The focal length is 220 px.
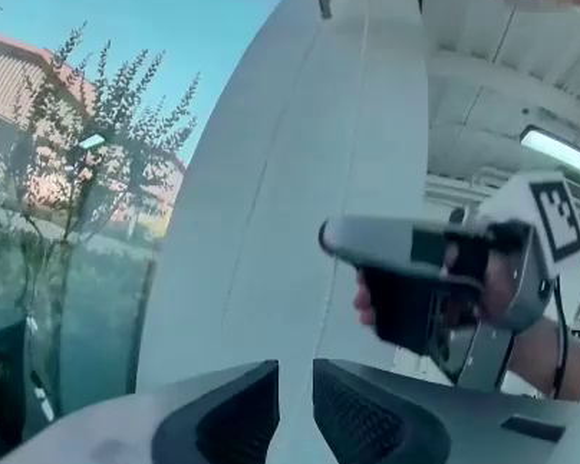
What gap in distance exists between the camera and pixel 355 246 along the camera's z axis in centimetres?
13.0

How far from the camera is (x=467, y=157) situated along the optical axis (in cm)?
197.4

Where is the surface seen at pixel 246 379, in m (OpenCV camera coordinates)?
(-0.017, 0.057, 0.071)

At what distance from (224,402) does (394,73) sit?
0.429 metres

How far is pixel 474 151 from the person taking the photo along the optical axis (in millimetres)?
1854

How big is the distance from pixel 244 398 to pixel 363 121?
1.084 ft

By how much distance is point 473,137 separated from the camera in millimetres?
1700

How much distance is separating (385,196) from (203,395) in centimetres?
25.8

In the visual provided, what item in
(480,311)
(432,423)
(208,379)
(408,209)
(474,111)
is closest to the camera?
(432,423)

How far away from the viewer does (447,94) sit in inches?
56.41

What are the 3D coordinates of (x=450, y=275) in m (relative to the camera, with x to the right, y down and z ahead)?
(0.093, 0.023, 0.107)

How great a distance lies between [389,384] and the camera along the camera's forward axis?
6.2 cm

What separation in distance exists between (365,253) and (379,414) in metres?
0.088

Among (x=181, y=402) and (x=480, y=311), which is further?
(x=480, y=311)

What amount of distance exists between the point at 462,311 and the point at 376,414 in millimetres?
120

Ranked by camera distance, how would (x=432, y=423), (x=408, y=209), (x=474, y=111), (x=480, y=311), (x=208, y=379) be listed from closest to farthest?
(x=432, y=423), (x=208, y=379), (x=480, y=311), (x=408, y=209), (x=474, y=111)

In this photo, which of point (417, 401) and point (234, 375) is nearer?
point (417, 401)

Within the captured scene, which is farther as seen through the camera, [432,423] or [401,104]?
[401,104]

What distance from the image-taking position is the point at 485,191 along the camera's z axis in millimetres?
1841

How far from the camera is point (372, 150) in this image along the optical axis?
0.269 meters

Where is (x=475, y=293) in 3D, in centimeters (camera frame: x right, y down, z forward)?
(11.5, 3.5, 10.6)

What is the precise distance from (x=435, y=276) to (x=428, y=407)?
80 millimetres

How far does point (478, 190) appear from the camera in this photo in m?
1.859
